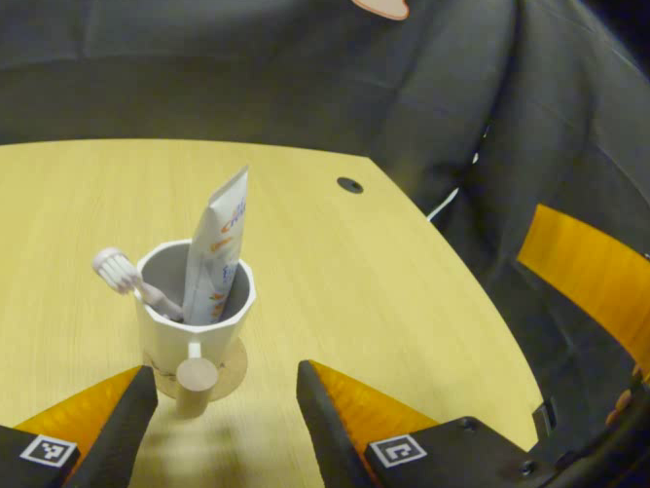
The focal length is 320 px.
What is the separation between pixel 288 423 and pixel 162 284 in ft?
0.61

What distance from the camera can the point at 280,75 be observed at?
523 millimetres

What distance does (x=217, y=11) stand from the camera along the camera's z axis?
0.38m

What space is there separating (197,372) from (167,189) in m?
0.37

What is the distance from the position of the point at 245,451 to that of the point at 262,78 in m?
0.64

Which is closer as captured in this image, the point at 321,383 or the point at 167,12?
the point at 321,383

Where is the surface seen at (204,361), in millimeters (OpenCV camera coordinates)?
(-57, 68, 138)

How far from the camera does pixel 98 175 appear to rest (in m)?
0.38

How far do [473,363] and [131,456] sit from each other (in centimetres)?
43.5

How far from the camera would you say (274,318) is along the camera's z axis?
0.33 metres

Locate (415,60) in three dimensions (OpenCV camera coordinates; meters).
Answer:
(0.216, -0.405, 0.513)

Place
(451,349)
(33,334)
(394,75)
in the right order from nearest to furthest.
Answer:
(33,334)
(451,349)
(394,75)

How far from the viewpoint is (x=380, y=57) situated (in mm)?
528

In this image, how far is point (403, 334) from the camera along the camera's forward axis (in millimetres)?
378

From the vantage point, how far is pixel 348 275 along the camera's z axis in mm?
419

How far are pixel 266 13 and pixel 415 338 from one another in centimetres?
64.0

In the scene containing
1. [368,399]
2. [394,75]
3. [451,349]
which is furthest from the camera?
[394,75]

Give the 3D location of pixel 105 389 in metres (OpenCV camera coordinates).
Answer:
(-0.085, 0.071, 0.092)

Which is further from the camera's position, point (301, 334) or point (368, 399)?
point (301, 334)

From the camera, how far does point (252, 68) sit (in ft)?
1.62

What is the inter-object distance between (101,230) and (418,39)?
0.68m

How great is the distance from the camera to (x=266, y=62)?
0.49 m
